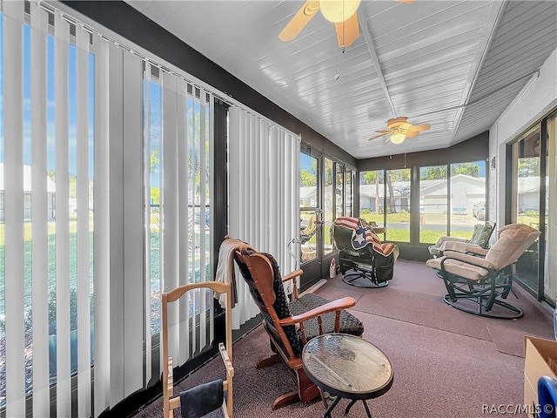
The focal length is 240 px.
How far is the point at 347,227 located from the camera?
13.1 feet

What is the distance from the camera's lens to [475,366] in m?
1.92

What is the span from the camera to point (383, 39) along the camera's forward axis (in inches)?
73.5

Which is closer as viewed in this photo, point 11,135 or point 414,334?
point 11,135

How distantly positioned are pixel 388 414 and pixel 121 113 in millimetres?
2494

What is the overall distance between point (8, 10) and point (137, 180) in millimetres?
891

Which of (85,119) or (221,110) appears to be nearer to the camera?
(85,119)

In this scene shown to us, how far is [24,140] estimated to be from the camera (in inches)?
43.4

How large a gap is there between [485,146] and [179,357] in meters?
6.68

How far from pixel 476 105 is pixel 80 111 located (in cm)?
452

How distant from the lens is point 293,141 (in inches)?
123

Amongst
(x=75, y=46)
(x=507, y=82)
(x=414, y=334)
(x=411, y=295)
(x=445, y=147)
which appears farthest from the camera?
(x=445, y=147)

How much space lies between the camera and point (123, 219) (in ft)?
4.75

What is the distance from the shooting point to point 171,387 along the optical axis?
1.32 meters

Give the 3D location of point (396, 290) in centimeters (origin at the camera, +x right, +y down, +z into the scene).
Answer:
(188, 130, 376)

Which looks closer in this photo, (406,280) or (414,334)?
(414,334)

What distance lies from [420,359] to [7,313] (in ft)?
8.99

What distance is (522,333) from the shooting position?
2410 mm

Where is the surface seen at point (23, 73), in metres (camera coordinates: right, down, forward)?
(-1.19, -0.63, 1.10)

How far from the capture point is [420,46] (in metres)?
1.97

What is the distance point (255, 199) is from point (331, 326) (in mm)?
1339

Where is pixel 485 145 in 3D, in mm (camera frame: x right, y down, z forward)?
(4487, -1370, 5113)

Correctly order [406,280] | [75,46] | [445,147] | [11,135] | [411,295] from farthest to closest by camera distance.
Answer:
[445,147], [406,280], [411,295], [75,46], [11,135]
